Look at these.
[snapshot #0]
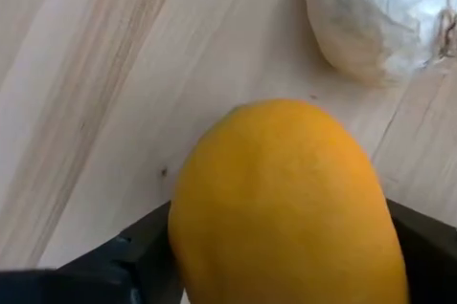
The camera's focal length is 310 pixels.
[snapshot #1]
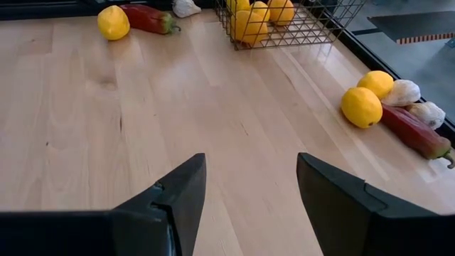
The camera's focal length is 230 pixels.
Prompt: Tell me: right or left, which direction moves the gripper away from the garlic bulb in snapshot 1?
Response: left

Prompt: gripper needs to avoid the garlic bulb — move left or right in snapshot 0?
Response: left

